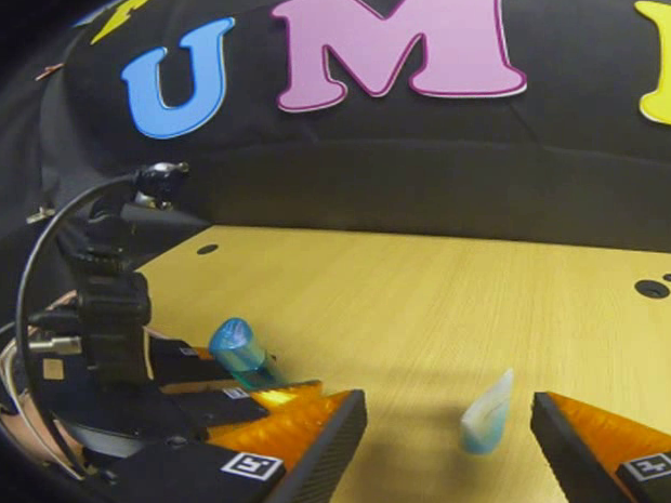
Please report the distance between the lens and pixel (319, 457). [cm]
8.5
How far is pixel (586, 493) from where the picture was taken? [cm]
4.7
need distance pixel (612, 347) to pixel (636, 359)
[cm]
3.6
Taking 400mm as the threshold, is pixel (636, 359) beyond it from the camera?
no
